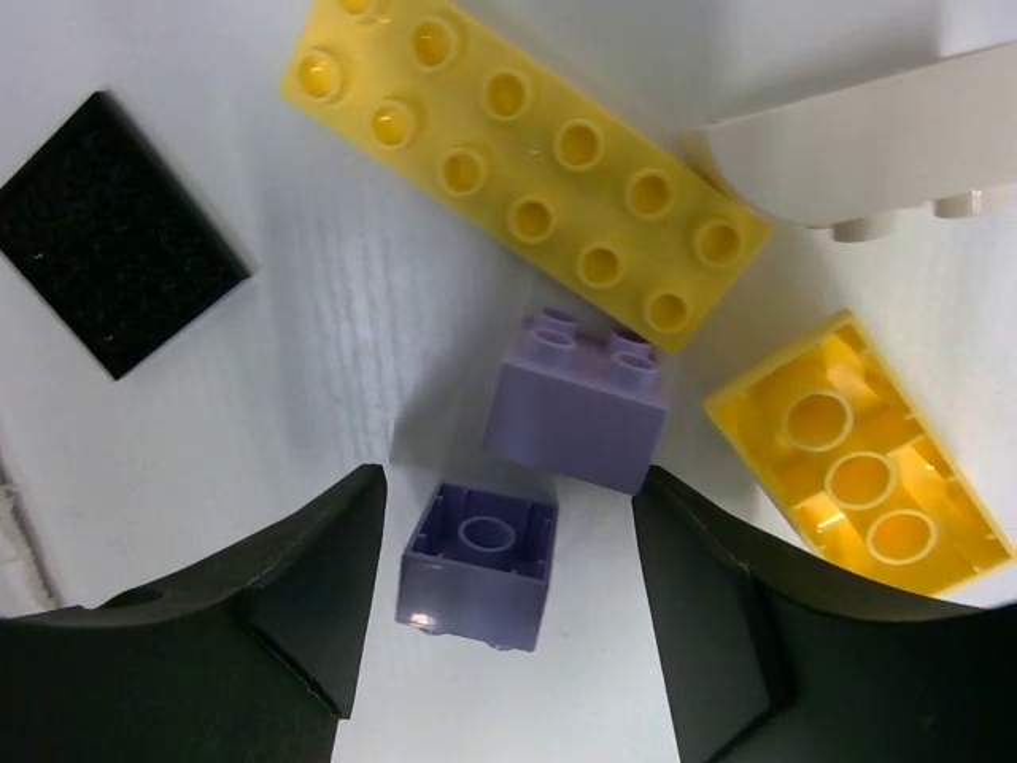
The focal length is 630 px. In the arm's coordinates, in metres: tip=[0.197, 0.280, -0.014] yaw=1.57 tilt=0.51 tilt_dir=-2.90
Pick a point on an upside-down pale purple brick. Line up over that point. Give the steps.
Upside-down pale purple brick: pixel (480, 566)
Going straight down, the gripper lands at: (510, 471)
Error right in the picture ≈ -0.003 m
Error up in the picture ≈ -0.010 m
Picture right, in the arm's axes = (cos(yaw), sin(yaw)) = (cos(1.57), sin(1.57)) = (0.001, 1.000)
Picture up, in the arm's axes = (-sin(yaw), cos(yaw)) = (-1.000, 0.001)
Move = error right · picture right + error up · picture up = -0.003 · (0.001, 1.000) + (-0.010) · (-1.000, 0.001) = (0.010, -0.003) m
Target = tip + move = (0.197, 0.280) + (0.010, -0.003) = (0.207, 0.277) m
Distance to move = √(0.010² + (-0.003)²) = 0.010 m
Lined up before moving (within 0.02 m)? 0.010 < 0.02, so yes
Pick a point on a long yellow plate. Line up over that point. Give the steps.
Long yellow plate: pixel (525, 159)
Going straight down, the gripper lands at: (510, 471)
Error right in the picture ≈ 0.005 m
Error up in the picture ≈ 0.071 m
Picture right, in the arm's axes = (cos(yaw), sin(yaw)) = (cos(1.57), sin(1.57)) = (0.001, 1.000)
Picture up, in the arm's axes = (-sin(yaw), cos(yaw)) = (-1.000, 0.001)
Move = error right · picture right + error up · picture up = 0.005 · (0.001, 1.000) + 0.071 · (-1.000, 0.001) = (-0.071, 0.005) m
Target = tip + move = (0.197, 0.280) + (-0.071, 0.005) = (0.126, 0.285) m
Distance to move = √((-0.071)² + 0.005²) = 0.071 m
Lined up before moving (within 0.02 m)? 0.071 ≥ 0.02, so no
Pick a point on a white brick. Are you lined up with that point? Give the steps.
White brick: pixel (858, 151)
Going straight down, the gripper lands at: (510, 471)
Error right in the picture ≈ 0.058 m
Error up in the picture ≈ 0.073 m
Picture right, in the arm's axes = (cos(yaw), sin(yaw)) = (cos(1.57), sin(1.57)) = (0.001, 1.000)
Picture up, in the arm's axes = (-sin(yaw), cos(yaw)) = (-1.000, 0.001)
Move = error right · picture right + error up · picture up = 0.058 · (0.001, 1.000) + 0.073 · (-1.000, 0.001) = (-0.073, 0.058) m
Target = tip + move = (0.197, 0.280) + (-0.073, 0.058) = (0.124, 0.338) m
Distance to move = √((-0.073)² + 0.058²) = 0.093 m
Lined up (within 0.02 m)? 0.093 ≥ 0.02, so no
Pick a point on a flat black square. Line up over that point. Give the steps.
Flat black square: pixel (115, 231)
Going straight down, the gripper lands at: (510, 471)
Error right in the picture ≈ -0.089 m
Error up in the picture ≈ 0.057 m
Picture right, in the arm's axes = (cos(yaw), sin(yaw)) = (cos(1.57), sin(1.57)) = (0.001, 1.000)
Picture up, in the arm's axes = (-sin(yaw), cos(yaw)) = (-1.000, 0.001)
Move = error right · picture right + error up · picture up = -0.089 · (0.001, 1.000) + 0.057 · (-1.000, 0.001) = (-0.057, -0.089) m
Target = tip + move = (0.197, 0.280) + (-0.057, -0.089) = (0.140, 0.191) m
Distance to move = √((-0.057)² + (-0.089)²) = 0.106 m
Lined up before moving (within 0.02 m)? 0.106 ≥ 0.02, so no
